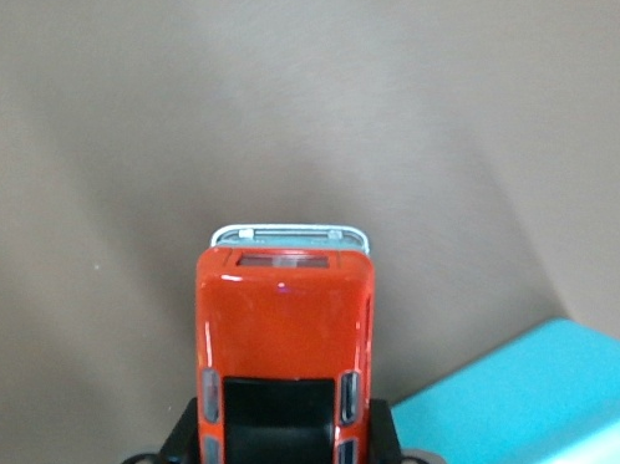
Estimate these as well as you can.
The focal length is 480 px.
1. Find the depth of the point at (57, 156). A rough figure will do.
24 cm
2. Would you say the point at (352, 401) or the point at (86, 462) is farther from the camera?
The point at (86, 462)
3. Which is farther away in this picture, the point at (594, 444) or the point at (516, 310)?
The point at (516, 310)
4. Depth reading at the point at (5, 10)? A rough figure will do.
23 cm
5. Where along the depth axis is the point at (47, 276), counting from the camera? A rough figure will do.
24 cm
